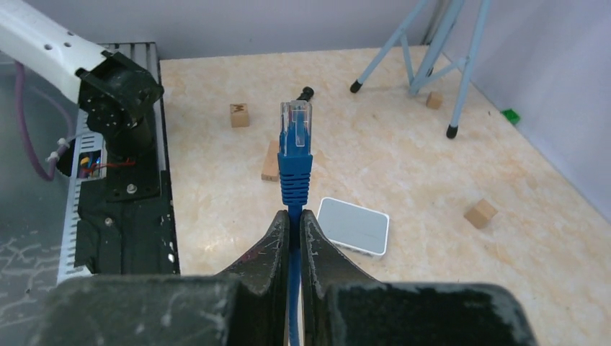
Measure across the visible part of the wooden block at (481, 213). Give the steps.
Physical size: about 4.0 cm
Edges: (472, 223), (490, 204)
Apparent size = sqrt((490 - 472)^2 + (223 - 204)^2) = 26 px
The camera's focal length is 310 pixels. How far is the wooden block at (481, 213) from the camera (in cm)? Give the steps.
Depth = focal length * physical size / apparent size = 310 * 4.0 / 26 = 47.7 cm
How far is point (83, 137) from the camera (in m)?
0.49
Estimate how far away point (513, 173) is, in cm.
58.4
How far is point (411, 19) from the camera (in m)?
0.54
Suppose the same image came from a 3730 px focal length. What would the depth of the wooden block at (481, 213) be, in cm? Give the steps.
Depth = focal length * physical size / apparent size = 3730 * 4.0 / 26 = 573.8 cm
